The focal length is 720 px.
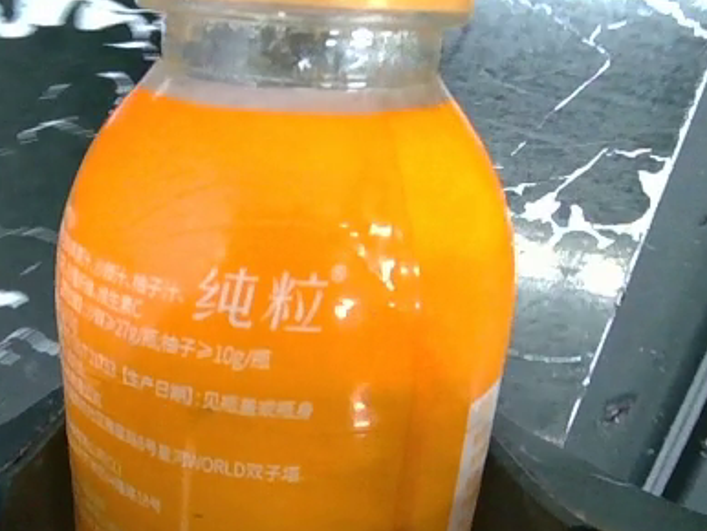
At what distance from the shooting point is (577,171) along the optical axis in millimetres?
200

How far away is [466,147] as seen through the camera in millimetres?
87

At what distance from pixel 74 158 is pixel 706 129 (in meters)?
0.17

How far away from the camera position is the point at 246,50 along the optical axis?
0.250ft

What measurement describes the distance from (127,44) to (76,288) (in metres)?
0.12

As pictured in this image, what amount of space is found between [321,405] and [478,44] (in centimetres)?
13.7

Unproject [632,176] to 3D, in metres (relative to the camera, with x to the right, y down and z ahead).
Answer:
(0.075, -0.024, 0.201)

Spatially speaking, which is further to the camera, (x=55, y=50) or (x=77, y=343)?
(x=55, y=50)

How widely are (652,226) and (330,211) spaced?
0.523 feet

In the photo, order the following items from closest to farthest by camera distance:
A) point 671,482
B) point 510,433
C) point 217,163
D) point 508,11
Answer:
point 217,163, point 510,433, point 508,11, point 671,482

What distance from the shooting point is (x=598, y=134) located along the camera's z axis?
197 millimetres

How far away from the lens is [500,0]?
184 mm

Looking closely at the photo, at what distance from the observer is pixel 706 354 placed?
22.5 centimetres

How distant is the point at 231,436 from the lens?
0.254 ft

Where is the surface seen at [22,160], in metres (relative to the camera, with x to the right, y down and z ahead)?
(-0.094, -0.030, 0.195)

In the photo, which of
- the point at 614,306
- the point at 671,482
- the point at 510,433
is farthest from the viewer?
the point at 671,482

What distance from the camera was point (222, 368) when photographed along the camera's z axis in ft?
0.25

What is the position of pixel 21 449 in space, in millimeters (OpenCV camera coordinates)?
(-45, 25, 91)

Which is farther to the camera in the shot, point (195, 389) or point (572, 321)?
point (572, 321)

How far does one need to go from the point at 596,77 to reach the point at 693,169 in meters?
0.04

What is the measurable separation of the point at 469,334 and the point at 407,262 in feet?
0.04

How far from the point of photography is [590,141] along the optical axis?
0.647ft

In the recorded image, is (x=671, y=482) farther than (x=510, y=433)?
Yes
